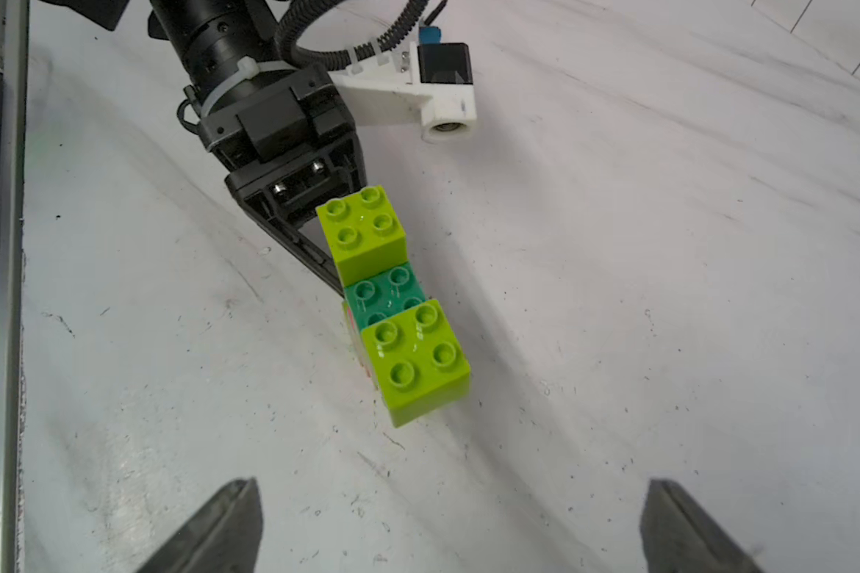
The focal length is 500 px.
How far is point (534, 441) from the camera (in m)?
0.264
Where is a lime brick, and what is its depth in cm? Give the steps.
Position in the image: (420, 365)
Edges: (376, 380), (459, 344)
Apparent size = sqrt((459 - 376)^2 + (380 - 344)^2) = 90 px
True size: about 3.1 cm
Distance = focal length * true size / apparent size = 500 * 3.1 / 90 = 17.2 cm
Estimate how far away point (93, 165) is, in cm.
36.3
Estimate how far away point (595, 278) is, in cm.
33.1
